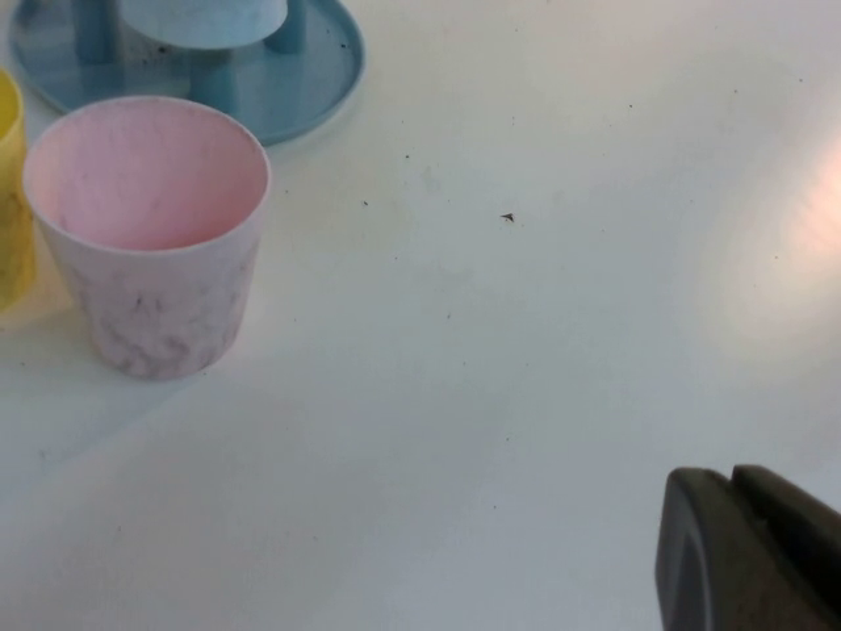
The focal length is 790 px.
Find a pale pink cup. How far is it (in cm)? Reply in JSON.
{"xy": [147, 187], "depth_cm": 31.2}
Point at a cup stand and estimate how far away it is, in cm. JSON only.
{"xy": [281, 84], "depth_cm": 45.2}
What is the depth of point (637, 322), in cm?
39.5
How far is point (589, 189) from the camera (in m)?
0.45
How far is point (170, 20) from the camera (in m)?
0.35
